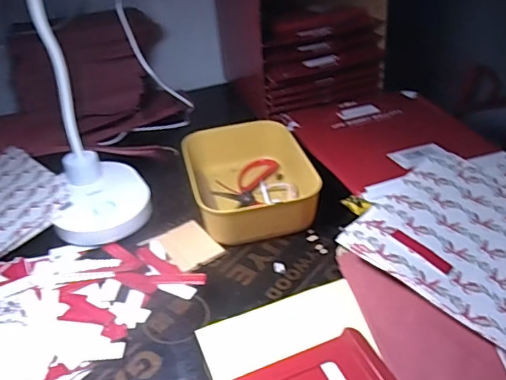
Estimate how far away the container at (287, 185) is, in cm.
61.5
